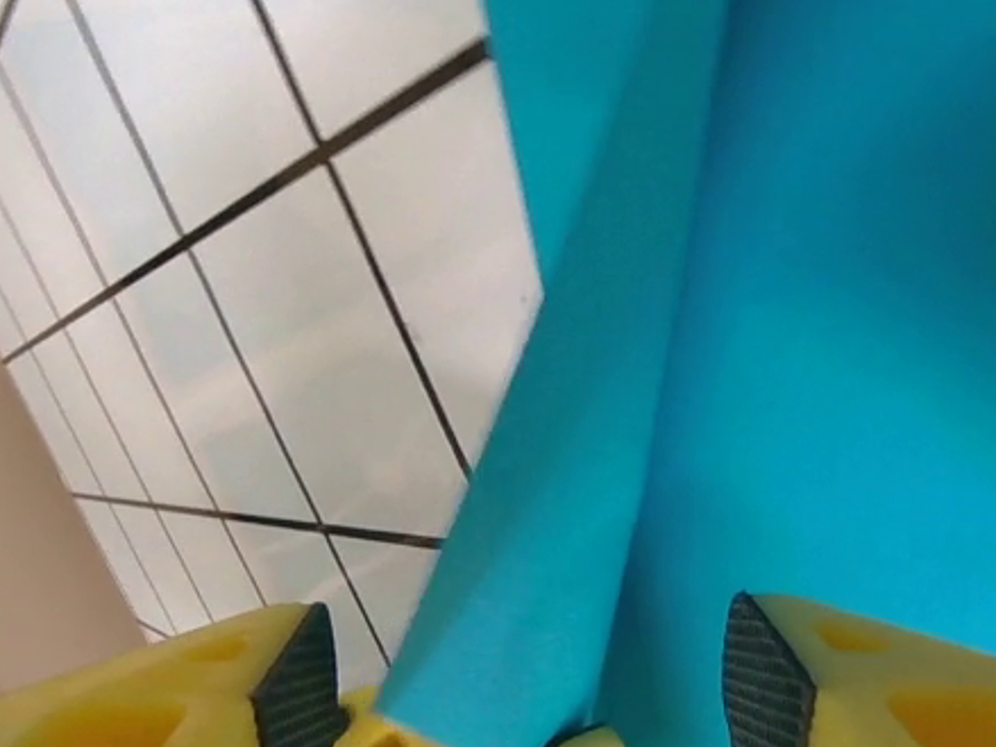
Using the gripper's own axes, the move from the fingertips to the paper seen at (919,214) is 4.6 cm right, 3.6 cm up and 3.2 cm forward.
